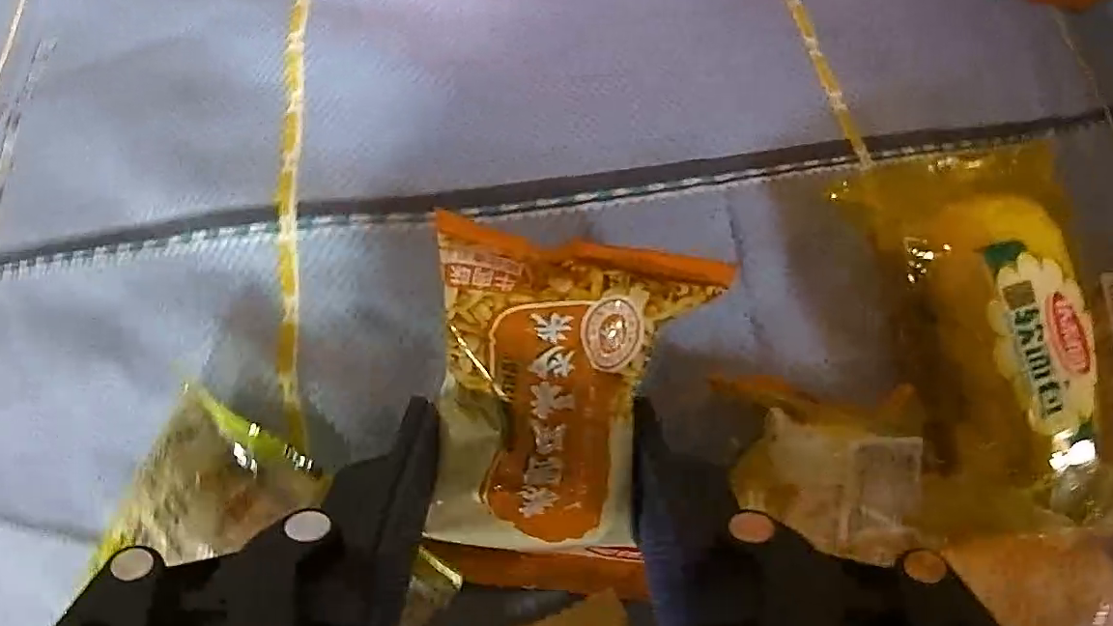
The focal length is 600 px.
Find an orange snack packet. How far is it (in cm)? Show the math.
Position in the image: (549, 332)
Endpoints: (529, 552), (586, 241)
Size in pixels = √((586 − 529)² + (552 − 241)²) = 316 px
Actual size ≈ 5.9 cm
Depth = focal length × actual size ÷ size in pixels = 600 × 5.9 ÷ 316 = 11.2 cm
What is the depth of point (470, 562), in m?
0.117
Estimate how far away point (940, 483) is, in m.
0.110
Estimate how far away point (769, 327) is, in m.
0.136
